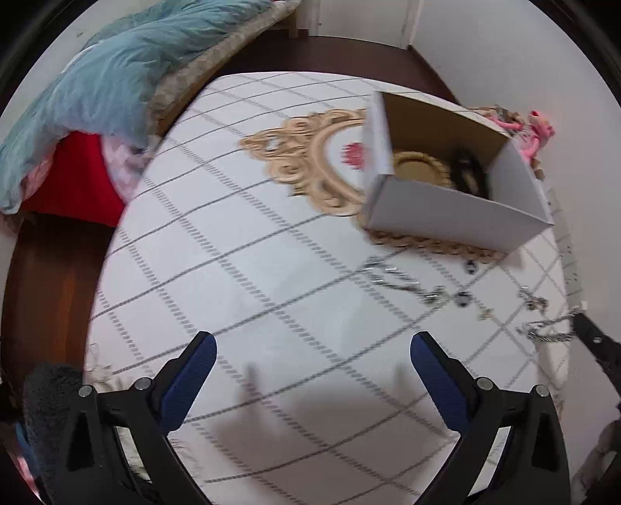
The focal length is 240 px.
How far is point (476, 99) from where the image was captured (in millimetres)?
790

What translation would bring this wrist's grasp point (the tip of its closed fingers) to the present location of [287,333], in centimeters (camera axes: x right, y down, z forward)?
(-1.7, 1.5, 3.6)

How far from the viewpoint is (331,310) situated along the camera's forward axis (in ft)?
0.57

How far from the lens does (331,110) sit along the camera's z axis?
0.26m

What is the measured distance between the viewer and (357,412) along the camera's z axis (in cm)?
14.7

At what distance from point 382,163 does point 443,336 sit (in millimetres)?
141

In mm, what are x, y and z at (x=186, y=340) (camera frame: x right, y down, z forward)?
(-97, 60, 159)

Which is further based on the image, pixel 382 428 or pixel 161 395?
pixel 382 428

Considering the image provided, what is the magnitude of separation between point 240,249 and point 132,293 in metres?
0.11

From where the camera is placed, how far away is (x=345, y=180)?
217 mm

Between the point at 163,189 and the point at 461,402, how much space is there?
28.6 centimetres

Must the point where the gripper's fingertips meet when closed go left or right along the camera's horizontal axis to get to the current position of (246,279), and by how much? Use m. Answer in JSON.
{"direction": "left", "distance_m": 0.050}

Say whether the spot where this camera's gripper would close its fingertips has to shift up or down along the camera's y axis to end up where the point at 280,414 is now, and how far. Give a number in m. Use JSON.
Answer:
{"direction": "down", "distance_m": 0.072}

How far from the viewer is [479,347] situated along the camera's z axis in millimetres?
164

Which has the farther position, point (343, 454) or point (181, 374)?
point (343, 454)

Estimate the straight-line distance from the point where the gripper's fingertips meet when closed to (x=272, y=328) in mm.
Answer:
48

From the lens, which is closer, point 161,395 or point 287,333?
point 161,395

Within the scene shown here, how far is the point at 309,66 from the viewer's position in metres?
1.13

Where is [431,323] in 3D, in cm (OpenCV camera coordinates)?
(9.6, 4.8, 17.1)

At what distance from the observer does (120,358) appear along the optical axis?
0.482 ft

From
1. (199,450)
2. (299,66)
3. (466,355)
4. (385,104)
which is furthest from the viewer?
(299,66)

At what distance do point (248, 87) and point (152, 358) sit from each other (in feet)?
1.23

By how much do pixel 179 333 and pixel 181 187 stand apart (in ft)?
0.47

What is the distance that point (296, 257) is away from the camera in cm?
18.7

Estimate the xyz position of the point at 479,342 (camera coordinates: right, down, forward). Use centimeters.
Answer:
(14.9, 7.0, 16.5)

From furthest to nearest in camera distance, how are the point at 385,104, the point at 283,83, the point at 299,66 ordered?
the point at 299,66 > the point at 283,83 > the point at 385,104
